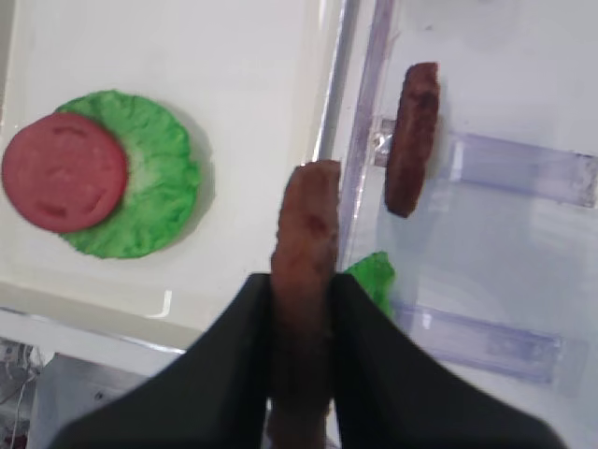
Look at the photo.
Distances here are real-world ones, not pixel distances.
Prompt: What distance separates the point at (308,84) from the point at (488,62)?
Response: Somewhere around 11.9 centimeters.

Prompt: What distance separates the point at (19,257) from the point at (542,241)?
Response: Somewhere around 38.4 centimeters.

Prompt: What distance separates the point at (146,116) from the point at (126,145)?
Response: Somewhere around 2.4 centimeters.

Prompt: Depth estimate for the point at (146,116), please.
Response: Roughly 31.1 centimeters.

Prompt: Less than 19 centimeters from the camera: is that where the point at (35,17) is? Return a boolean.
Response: False

